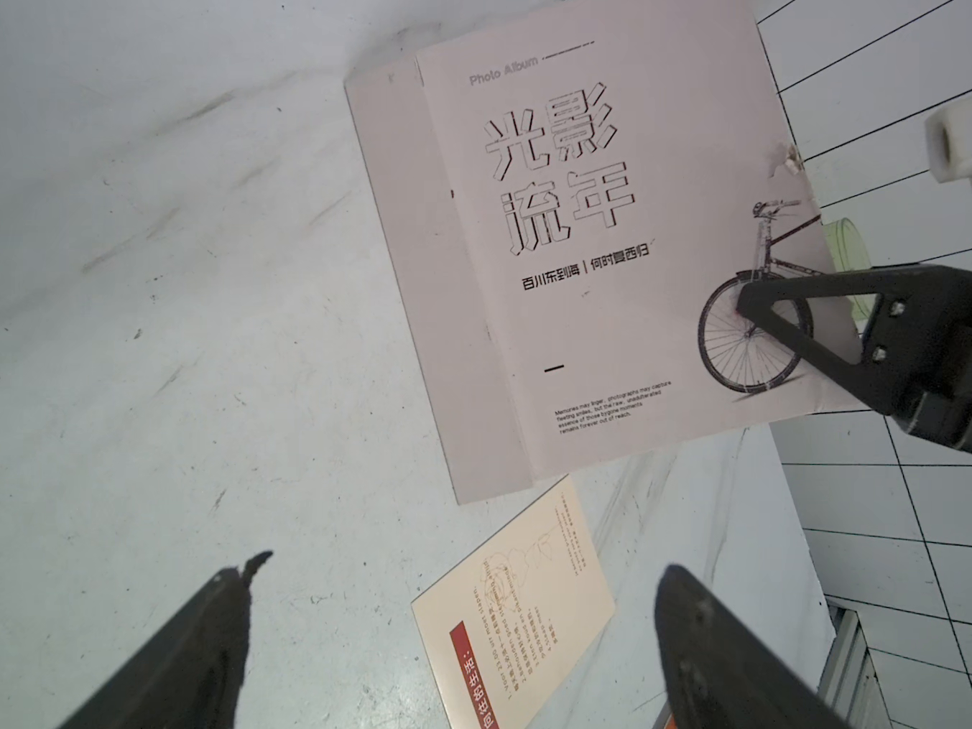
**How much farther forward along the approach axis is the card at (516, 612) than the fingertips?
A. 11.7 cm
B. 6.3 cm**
A

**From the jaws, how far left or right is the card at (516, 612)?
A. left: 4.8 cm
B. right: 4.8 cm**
B

